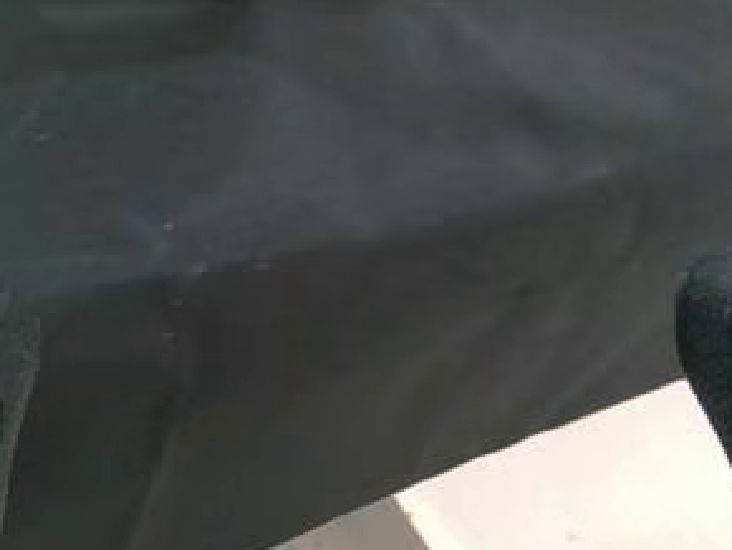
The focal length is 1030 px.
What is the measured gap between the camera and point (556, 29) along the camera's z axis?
0.313 m

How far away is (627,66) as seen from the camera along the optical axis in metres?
0.317

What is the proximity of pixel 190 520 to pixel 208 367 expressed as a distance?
0.051 metres

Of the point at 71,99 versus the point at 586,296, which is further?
the point at 586,296

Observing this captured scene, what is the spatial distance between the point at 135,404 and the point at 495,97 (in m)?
0.128

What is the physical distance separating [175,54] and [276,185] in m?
0.040

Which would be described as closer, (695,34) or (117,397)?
(117,397)

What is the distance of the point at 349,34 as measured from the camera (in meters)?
0.266

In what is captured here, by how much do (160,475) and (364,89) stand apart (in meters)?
0.104

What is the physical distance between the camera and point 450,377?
0.936 feet

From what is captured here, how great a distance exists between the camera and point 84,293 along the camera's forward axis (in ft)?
0.628

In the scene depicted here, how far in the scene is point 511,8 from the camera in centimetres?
30.9

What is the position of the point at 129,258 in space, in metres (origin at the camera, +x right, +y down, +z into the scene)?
(-0.046, -0.003, 0.197)

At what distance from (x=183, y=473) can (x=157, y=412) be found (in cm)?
2.5

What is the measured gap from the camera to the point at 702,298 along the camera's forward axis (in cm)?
10.3

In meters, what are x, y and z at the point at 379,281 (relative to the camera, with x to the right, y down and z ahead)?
(0.003, 0.001, 0.242)

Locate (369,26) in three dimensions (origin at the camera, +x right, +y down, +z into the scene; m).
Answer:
(0.001, -0.067, 0.272)

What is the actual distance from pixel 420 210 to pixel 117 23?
0.269ft

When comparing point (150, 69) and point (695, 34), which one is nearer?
point (150, 69)

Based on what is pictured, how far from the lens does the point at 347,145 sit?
23.9cm

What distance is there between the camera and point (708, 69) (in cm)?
33.8
